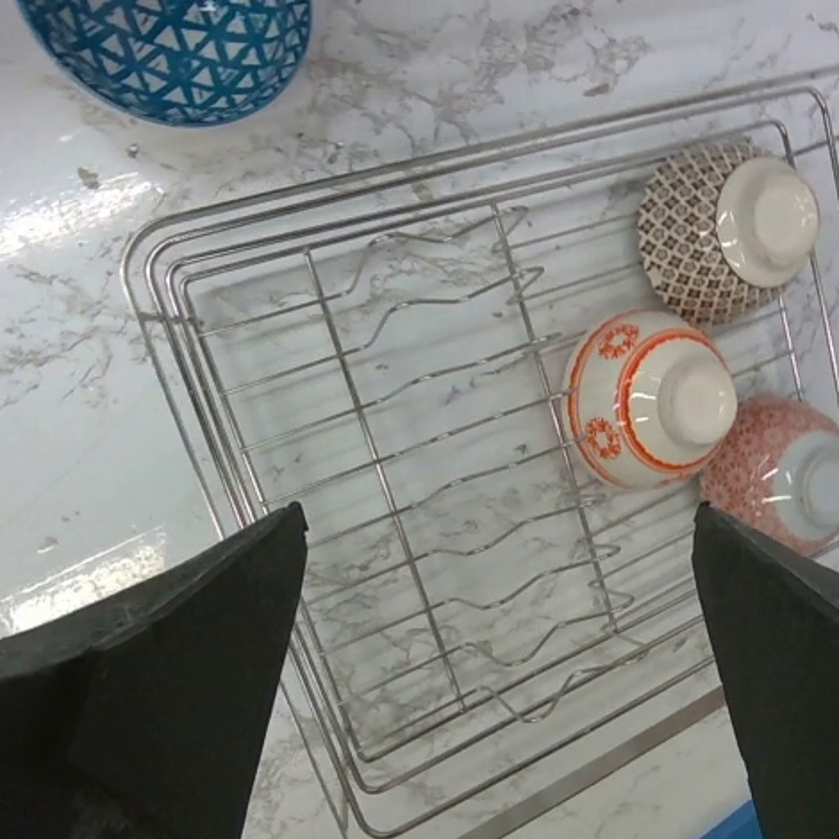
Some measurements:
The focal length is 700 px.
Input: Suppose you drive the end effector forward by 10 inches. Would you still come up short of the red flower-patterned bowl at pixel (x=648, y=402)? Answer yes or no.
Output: no
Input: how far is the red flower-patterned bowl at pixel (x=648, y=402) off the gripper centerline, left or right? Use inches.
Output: 3.2 right
